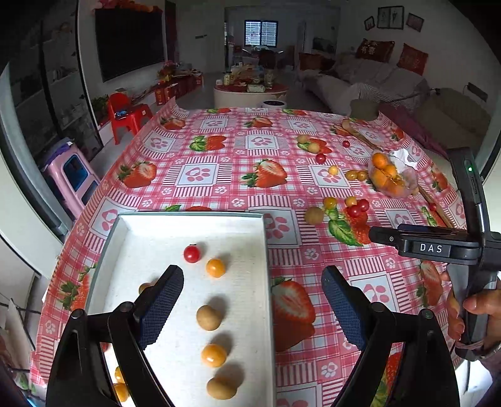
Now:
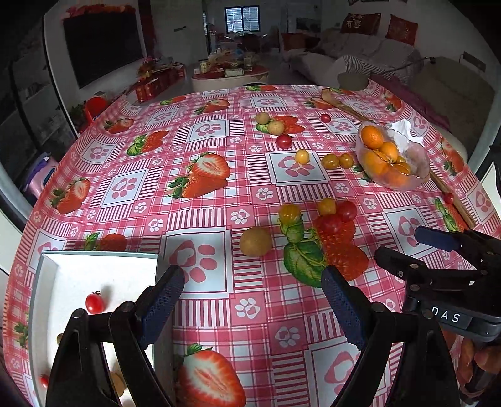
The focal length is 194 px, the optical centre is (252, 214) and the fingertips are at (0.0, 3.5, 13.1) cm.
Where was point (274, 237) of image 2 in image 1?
[321, 216]
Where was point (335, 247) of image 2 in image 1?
[357, 225]
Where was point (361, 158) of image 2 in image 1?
[371, 175]
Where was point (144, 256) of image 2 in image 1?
[251, 216]
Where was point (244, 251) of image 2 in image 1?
[308, 221]
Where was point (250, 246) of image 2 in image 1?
[316, 218]
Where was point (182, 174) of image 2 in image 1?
[250, 171]
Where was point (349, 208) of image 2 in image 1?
[364, 204]
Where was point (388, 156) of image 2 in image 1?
[389, 174]
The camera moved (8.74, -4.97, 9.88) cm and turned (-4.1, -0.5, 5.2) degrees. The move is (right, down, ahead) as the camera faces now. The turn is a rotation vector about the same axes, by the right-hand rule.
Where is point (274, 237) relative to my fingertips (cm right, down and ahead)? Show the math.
Same point in image 1: (321, 216)
Lens distortion: too large to triangulate
Estimated depth ≈ 18.5 cm
Right of the camera = (x − centre x) × depth / focal length = (274 − 252) × 18.5 / 194 = 2.1 cm
Down from the camera = (y − centre y) × depth / focal length = (237 − 214) × 18.5 / 194 = 2.2 cm
From the fingertips = (right, down, depth) − fingertips = (2.1, 2.2, 18.5) − (0.0, 3.5, 13.1) = (2.1, -1.3, 5.4) cm
Between the fingers? no
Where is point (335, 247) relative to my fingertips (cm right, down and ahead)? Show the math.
Same point in image 1: (357, 225)
Lens distortion: noticeable, but triangulation still works here
With the camera's turn undone = (357, 225) rotated by (4.1, 0.5, -5.2) degrees = (359, 201)
Disparity in y = 201 − 247 = -46 px
Pixels from centre = 201 − 214 = -13 px
Depth = (focal length × move down − pixels from centre × move ahead) / disparity = (194 × (-4.97) − (-13) × 9.88) / (-46) = (-964.18 − (-128.44)) / (-46) = -835.74 / (-46) = 18.2 cm
Right of the camera ≈ 8.4 cm
Down from the camera ≈ 3.3 cm
From the fingertips = (right, down, depth) − fingertips = (8.4, 3.3, 18.2) − (0.0, 3.5, 13.1) = (8.4, -0.2, 5.1) cm
Between the fingers? no
